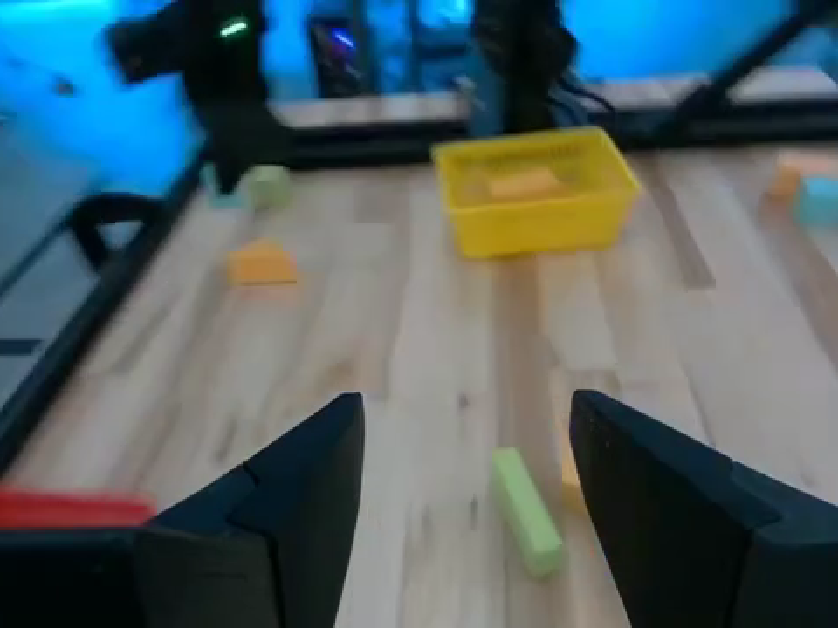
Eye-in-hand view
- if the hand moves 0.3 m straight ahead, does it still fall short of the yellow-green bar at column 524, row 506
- no
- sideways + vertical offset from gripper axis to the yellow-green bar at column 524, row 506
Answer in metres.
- right: 0.045 m, down: 0.131 m
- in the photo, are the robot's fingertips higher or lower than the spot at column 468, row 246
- lower
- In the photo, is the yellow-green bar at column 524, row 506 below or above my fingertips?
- below
